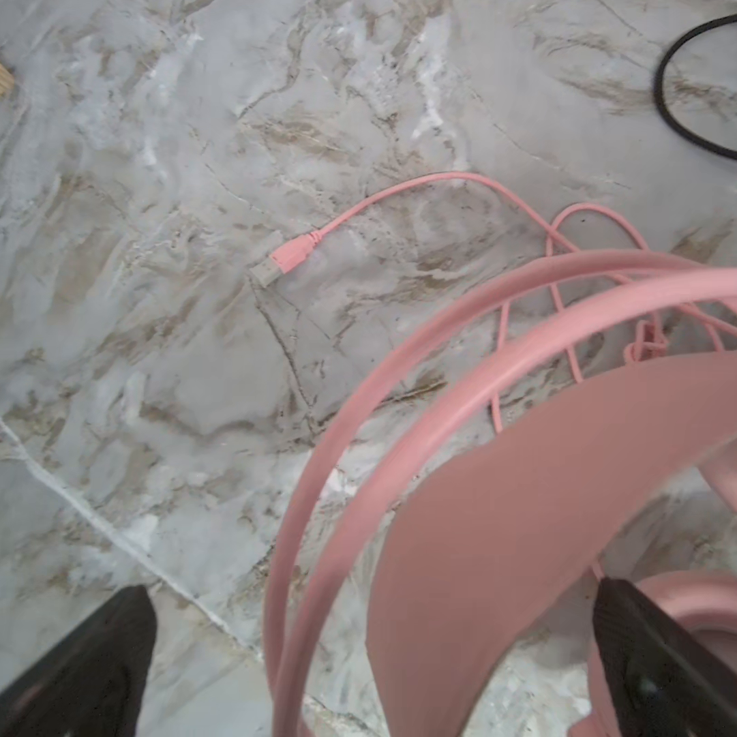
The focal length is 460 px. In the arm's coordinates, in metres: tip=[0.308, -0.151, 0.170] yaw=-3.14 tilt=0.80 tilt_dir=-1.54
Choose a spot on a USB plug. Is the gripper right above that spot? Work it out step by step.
USB plug: pixel (283, 262)
Where the gripper would land: (375, 598)
Gap right in the picture ≈ -0.058 m
Gap up in the picture ≈ 0.160 m
Picture right, in the arm's axes = (cos(yaw), sin(yaw)) = (cos(-3.14), sin(-3.14)) = (-1.000, -0.002)
Picture up, in the arm's axes = (-sin(yaw), cos(yaw)) = (0.002, -1.000)
Move = gap right * picture right + gap up * picture up = -0.058 * (-1.000, -0.002) + 0.160 * (0.002, -1.000) = (0.058, -0.160) m
New position = tip + move = (0.308, -0.151) + (0.058, -0.160) = (0.366, -0.311) m
Distance to move = sqrt(0.058^2 + (-0.160)^2) = 0.170 m
Lined up (within 0.02 m)? 0.170 >= 0.02, so no
